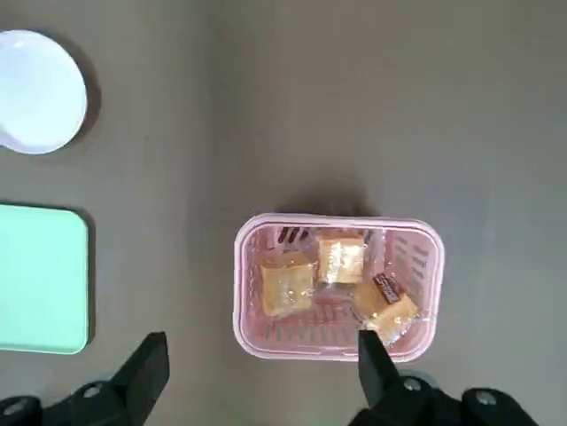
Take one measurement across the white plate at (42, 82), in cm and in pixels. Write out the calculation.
Real size ≈ 17.6 cm
Opposite edges: (43, 35), (43, 153)
Apparent size = 153 - 35 = 118 px
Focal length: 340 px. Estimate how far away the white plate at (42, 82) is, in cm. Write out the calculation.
Distance = focal length * real size / apparent size = 340 * 17.6 / 118 = 50.7 cm
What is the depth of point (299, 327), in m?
0.522
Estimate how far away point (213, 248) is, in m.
0.591
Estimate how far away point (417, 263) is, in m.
0.500
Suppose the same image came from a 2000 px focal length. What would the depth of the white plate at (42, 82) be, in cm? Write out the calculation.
Distance = focal length * real size / apparent size = 2000 * 17.6 / 118 = 298.3 cm
